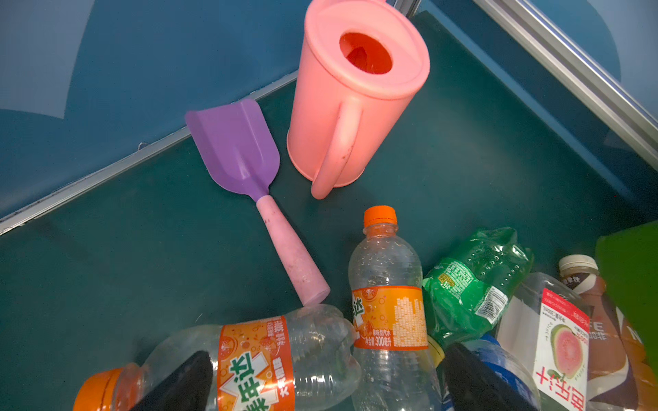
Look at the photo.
**Fill the blank with left or right so the sentence is incorrect for the camera view: 'The gripper is not to the ___ of the purple shovel.'**
right

**If the purple shovel were moved to the other side of the crushed green bottle at (473, 284), which way would it travel in the picture, left or right?**
right

